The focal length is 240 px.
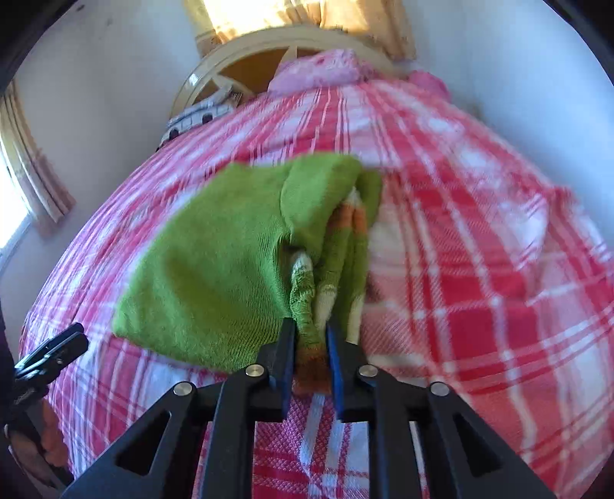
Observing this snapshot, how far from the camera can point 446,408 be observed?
5.3 cm

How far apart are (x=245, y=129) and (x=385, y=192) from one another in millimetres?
590

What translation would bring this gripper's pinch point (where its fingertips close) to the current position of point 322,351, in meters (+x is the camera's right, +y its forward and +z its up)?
(0.005, -0.023, -0.005)

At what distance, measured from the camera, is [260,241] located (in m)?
0.160

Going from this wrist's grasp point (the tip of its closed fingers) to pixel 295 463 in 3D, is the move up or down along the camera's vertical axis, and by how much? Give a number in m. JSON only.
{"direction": "down", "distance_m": 0.067}

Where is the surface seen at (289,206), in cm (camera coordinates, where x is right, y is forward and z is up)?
(-1.6, 18.2, 4.6)

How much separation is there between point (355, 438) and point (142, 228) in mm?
473

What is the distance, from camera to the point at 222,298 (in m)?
0.144

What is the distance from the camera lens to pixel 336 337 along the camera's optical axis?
100 mm

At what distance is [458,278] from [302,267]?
0.113 metres

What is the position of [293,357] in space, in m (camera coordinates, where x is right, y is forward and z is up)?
(-0.007, 0.093, -0.039)

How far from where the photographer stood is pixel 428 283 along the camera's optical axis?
15.2 cm

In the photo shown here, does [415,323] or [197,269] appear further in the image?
[197,269]

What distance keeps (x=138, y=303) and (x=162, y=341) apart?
0.151ft

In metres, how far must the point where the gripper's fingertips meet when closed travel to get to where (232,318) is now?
0.048

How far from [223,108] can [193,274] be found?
1506mm

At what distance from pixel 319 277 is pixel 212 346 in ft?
0.247

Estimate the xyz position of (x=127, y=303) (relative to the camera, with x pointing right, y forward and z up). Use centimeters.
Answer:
(-15.2, 15.3, -3.2)

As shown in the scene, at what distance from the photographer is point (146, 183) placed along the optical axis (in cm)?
61.4

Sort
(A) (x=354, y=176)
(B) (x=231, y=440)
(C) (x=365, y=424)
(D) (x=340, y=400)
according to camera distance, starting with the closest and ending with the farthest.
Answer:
(B) (x=231, y=440)
(D) (x=340, y=400)
(C) (x=365, y=424)
(A) (x=354, y=176)

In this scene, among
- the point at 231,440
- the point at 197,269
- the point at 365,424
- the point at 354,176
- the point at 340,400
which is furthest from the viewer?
the point at 354,176

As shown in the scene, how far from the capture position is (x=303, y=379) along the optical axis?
107 mm

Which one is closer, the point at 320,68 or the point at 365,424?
the point at 365,424

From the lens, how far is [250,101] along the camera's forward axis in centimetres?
128.3

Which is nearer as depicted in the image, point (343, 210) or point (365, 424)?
point (365, 424)

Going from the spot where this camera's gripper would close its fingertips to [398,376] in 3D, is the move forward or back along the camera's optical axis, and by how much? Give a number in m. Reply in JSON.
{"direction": "back", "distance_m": 0.020}

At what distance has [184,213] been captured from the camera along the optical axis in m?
0.227
